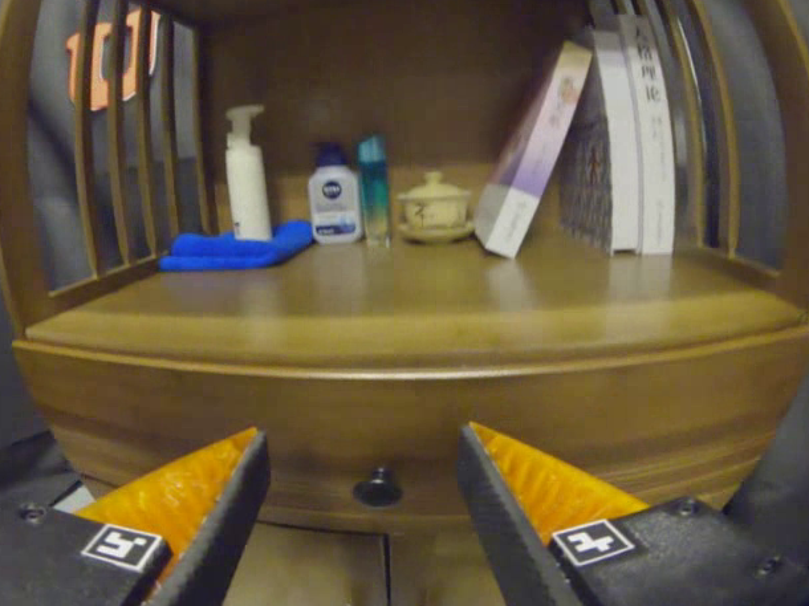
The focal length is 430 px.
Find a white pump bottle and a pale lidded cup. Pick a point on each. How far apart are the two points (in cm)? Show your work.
White pump bottle: at (247, 175), depth ≈ 47.5 cm
Pale lidded cup: at (435, 207), depth ≈ 45.0 cm
Offset in the image plane ≈ 21.8 cm
Depth offset = 47.5 - 45.0 = 2.5 cm
Straight-line distance = √(offset in the image plane² + depth offset²) = √(21.8² + 2.5²) = 21.9 cm
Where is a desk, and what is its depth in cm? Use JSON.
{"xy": [418, 305], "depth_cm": 27.0}
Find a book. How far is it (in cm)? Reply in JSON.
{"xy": [533, 149], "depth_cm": 34.6}
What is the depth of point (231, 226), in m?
0.570
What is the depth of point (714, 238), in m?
0.270
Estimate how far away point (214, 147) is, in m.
0.548
